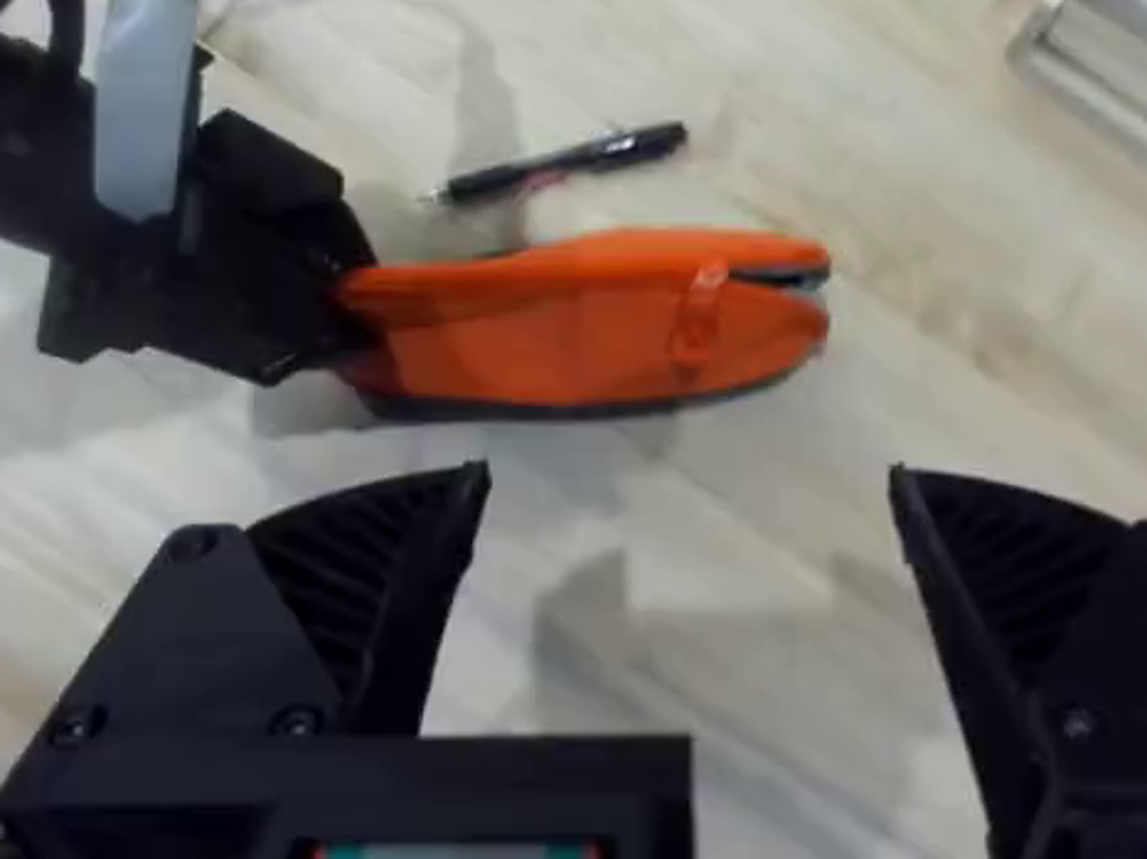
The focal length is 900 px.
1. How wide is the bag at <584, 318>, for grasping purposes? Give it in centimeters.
7.9 centimeters
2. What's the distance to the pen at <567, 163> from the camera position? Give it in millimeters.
469 millimeters
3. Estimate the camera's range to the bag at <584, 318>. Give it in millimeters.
376 millimeters
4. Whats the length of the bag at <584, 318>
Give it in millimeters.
192 millimeters
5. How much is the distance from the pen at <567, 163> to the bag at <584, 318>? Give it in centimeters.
13.0 centimeters
